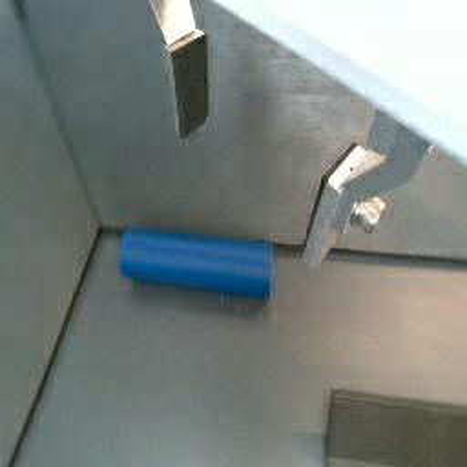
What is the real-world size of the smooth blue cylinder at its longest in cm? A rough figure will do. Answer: 15
